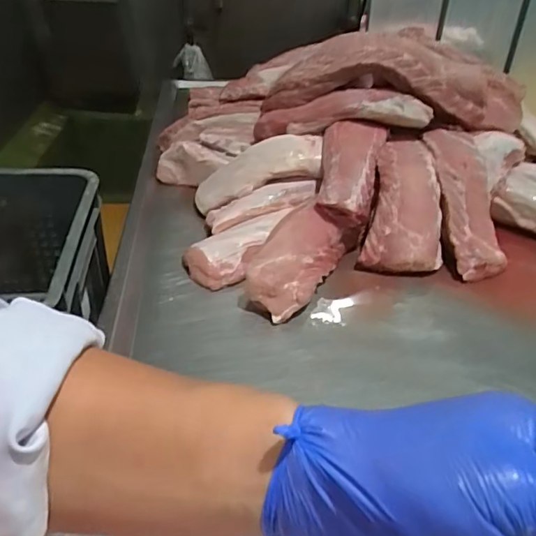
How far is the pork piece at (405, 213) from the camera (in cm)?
99.0
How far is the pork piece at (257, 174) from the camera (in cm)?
105.6
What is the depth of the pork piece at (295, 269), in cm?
88.6
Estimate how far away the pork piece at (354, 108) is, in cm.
106.3
